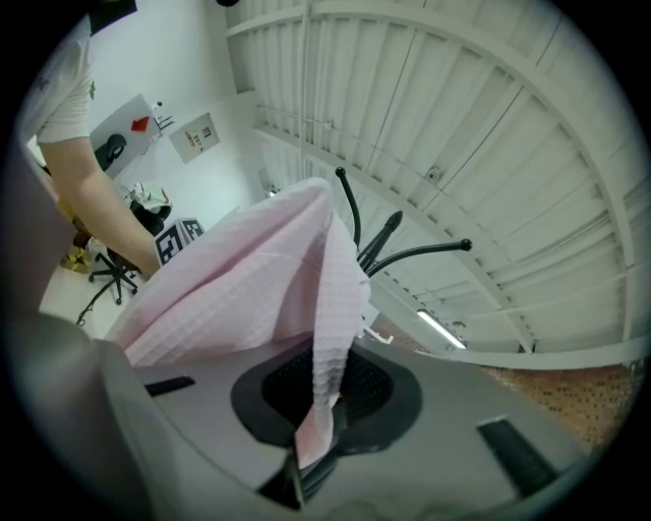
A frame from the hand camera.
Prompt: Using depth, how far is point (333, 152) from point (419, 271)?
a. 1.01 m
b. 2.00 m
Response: b

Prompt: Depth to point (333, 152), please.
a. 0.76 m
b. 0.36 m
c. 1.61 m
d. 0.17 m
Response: c

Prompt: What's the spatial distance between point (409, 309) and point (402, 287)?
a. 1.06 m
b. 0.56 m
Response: b

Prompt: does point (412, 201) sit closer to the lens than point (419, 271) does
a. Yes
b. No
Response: a

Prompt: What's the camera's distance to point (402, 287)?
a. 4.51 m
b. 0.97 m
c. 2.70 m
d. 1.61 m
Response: c

